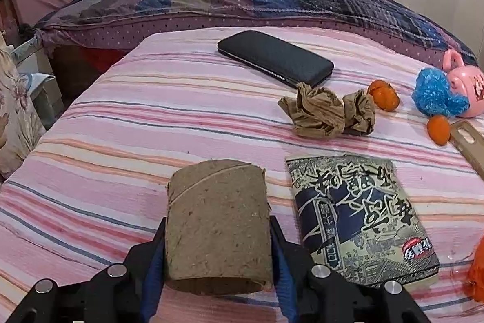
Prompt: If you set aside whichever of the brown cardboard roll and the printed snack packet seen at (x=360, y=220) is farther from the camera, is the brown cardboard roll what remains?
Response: yes

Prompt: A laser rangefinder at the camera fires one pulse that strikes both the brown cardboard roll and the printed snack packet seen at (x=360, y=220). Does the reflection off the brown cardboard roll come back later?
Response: no

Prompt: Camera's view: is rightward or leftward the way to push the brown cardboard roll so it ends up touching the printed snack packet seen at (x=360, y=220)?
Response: rightward

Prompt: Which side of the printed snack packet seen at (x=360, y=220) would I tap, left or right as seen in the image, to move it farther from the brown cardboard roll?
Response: left

